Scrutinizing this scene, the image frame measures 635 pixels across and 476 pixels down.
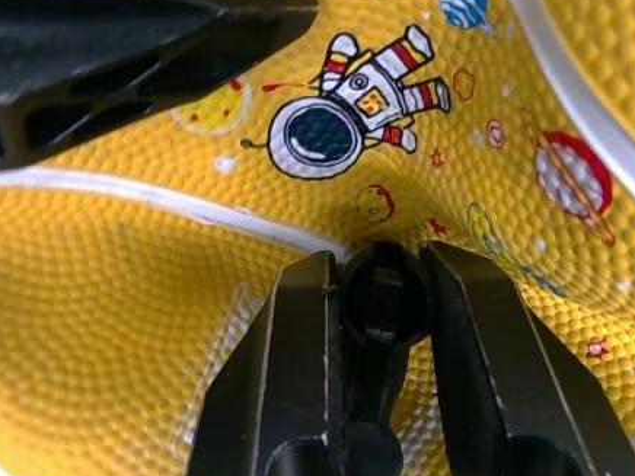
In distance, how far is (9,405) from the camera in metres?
0.087

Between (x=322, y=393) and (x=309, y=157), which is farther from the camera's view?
(x=309, y=157)

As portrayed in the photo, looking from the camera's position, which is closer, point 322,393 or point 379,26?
point 322,393

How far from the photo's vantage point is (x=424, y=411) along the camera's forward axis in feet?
0.342

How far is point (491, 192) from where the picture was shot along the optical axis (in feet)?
0.289

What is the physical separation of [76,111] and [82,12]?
13 millimetres

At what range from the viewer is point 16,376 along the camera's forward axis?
0.088 meters

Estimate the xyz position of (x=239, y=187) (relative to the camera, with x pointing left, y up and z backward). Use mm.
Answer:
(15, 9, -107)

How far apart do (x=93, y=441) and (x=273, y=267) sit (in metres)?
0.042

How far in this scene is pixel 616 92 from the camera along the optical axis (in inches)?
2.49

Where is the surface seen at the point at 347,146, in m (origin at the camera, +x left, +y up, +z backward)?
(-0.005, 0.016, -0.103)

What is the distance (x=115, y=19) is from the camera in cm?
7.0

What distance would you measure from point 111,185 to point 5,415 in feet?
0.136

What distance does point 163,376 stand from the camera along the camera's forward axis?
0.093 meters

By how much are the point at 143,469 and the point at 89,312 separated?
27 millimetres

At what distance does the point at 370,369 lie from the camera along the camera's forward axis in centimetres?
9.3

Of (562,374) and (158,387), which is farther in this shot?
(158,387)
